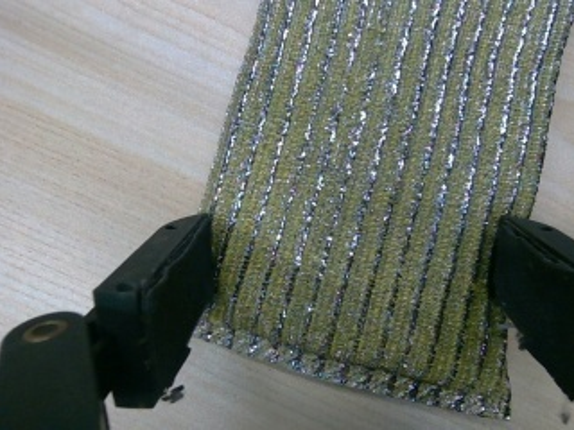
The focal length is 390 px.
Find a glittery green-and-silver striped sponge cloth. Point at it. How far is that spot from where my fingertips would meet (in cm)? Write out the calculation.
Where the fingertips would meet: pixel (349, 237), depth ≈ 11.2 cm
Glittery green-and-silver striped sponge cloth: pixel (379, 162), depth ≈ 9.9 cm
Ahead = object depth - fingertip depth = 9.9 - 11.2 = -1.3 cm
Right of the fingertips ≈ 0.7 cm
Down from the fingertips ≈ -2.0 cm
Straight-line distance = √(ahead² + right² + down²) = √((-1.3)² + 0.7² + (-2.0)²) = 2.5 cm
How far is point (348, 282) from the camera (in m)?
0.095
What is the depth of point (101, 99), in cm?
12.0
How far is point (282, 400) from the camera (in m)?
0.111
